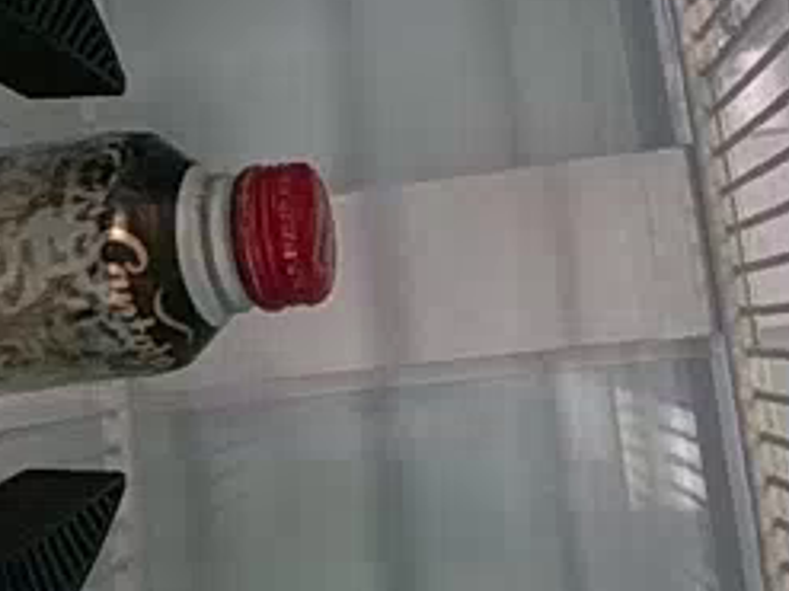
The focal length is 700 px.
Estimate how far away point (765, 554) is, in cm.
27.7
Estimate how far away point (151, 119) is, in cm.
35.0
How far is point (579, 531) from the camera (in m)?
0.309
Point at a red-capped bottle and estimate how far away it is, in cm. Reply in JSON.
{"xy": [7, 266], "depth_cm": 15.9}
